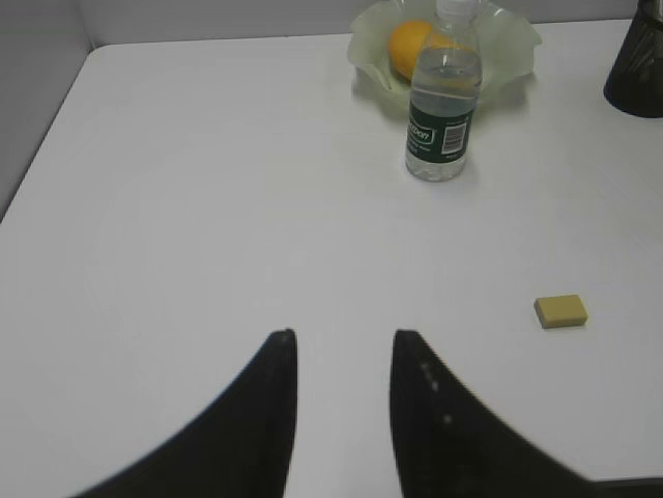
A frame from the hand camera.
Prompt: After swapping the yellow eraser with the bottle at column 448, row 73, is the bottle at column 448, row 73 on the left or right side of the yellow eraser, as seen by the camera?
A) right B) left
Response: A

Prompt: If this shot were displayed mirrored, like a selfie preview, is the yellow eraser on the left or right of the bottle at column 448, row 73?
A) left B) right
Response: A

